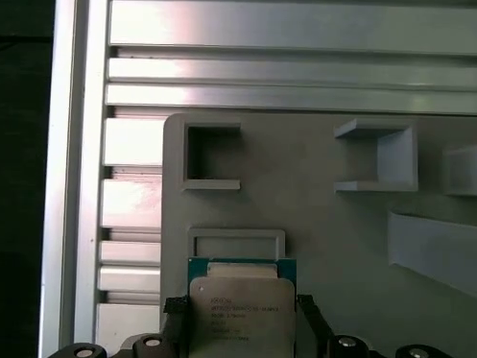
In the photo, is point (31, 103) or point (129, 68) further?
point (31, 103)

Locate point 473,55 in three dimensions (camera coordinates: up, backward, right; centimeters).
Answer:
(8.1, -25.2, 15.4)

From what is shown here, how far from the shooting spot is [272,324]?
0.15 m

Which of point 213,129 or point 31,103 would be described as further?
point 31,103

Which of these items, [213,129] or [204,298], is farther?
[213,129]

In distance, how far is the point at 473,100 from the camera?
0.829 ft

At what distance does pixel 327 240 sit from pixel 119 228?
0.434ft

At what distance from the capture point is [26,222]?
1.06 m

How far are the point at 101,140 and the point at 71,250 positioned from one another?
0.242ft

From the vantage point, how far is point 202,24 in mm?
246

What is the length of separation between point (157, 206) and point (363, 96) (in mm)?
151

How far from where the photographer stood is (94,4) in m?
0.24

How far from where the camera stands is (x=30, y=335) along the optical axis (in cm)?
105.2

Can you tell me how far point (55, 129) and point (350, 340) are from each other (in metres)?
0.21

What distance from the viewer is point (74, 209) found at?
0.24 meters

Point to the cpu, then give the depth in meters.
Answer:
(241, 308), 0.153 meters

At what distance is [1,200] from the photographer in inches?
41.54

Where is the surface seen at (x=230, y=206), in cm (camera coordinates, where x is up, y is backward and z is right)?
(-1.7, -23.9, -0.6)
